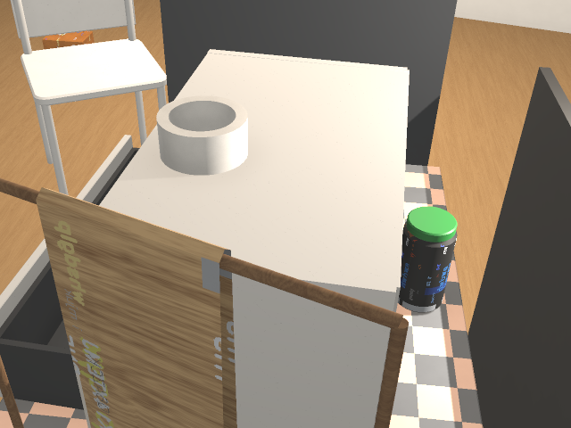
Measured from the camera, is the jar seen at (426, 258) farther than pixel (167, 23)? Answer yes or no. No
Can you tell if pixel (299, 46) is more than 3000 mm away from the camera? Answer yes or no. No
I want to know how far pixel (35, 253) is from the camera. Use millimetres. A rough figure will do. 854 mm
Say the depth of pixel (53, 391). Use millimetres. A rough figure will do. 793 mm
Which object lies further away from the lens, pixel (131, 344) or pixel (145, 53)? Pixel (145, 53)
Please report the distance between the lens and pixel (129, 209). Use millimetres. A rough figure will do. 672 mm
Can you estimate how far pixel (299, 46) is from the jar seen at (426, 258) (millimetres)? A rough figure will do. 702 mm
